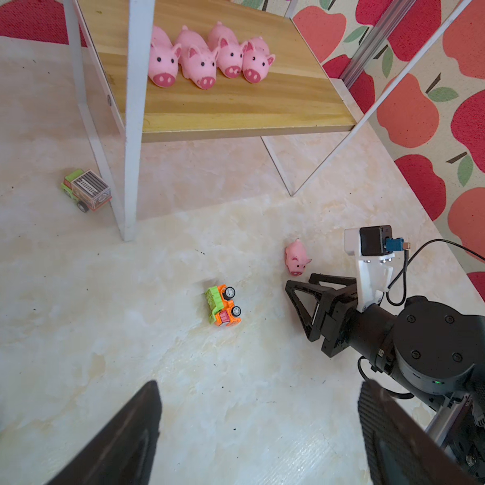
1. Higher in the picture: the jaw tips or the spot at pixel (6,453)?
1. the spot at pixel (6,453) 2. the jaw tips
2
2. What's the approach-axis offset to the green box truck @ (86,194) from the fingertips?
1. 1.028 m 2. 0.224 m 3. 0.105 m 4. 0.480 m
2
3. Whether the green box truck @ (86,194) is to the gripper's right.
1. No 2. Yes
1
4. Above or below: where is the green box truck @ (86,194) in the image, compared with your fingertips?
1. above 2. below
1
